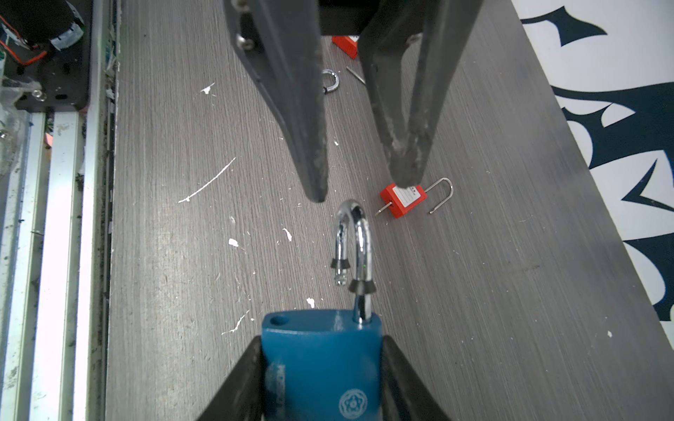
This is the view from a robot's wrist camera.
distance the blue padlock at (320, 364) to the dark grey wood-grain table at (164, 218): 0.246 m
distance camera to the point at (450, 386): 0.268 m
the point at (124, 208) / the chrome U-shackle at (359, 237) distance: 0.275 m
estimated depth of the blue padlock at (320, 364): 0.082 m
